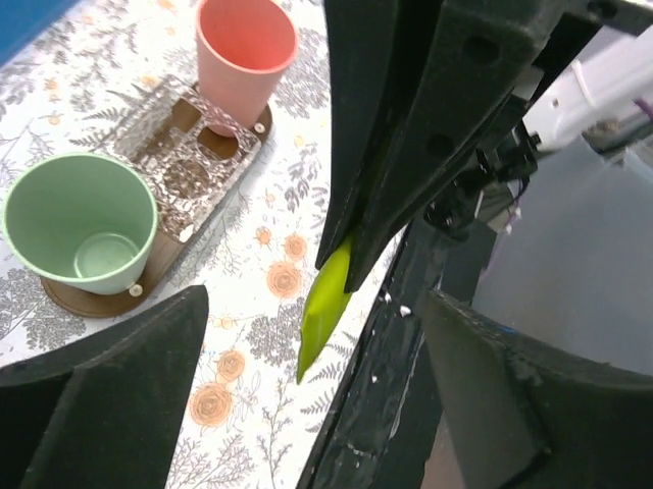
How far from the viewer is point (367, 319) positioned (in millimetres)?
472

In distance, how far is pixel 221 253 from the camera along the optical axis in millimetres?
432

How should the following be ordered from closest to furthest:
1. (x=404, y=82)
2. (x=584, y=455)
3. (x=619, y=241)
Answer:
(x=584, y=455) → (x=404, y=82) → (x=619, y=241)

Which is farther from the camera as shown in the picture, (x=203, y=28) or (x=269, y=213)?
(x=269, y=213)

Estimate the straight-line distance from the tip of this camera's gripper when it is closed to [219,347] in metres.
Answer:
0.286

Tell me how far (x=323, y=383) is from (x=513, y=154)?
1.097ft

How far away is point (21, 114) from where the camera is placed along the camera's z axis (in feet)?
1.308

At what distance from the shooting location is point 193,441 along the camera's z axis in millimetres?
373

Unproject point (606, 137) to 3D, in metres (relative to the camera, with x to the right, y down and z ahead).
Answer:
(0.523, -0.202, 0.718)

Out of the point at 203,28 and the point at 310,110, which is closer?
the point at 203,28

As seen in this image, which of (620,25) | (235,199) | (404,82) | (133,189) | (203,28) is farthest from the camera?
(235,199)

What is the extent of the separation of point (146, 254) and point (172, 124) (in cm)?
20.2

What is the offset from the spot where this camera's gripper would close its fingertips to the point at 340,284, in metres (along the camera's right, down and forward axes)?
(0.010, -0.004, 0.002)

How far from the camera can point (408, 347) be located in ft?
1.575

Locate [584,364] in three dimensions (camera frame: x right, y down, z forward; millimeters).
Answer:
(53, 23, 79)

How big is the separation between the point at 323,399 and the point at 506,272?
1.062 ft

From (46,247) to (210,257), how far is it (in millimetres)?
162

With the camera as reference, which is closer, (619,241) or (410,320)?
(410,320)

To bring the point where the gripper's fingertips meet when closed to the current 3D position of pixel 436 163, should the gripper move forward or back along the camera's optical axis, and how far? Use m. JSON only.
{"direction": "back", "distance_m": 0.030}

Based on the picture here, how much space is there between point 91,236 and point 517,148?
0.451 metres

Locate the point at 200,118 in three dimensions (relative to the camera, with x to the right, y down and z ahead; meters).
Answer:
(-0.117, -0.128, 0.394)

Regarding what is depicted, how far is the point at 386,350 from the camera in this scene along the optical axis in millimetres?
469

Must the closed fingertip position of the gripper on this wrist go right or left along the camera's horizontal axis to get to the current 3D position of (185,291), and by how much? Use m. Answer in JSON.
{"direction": "left", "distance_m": 0.043}

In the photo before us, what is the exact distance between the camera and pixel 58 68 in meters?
0.424

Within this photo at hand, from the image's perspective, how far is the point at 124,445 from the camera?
3.42 inches

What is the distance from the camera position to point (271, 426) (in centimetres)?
40.1

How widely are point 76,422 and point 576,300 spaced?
27.23 inches
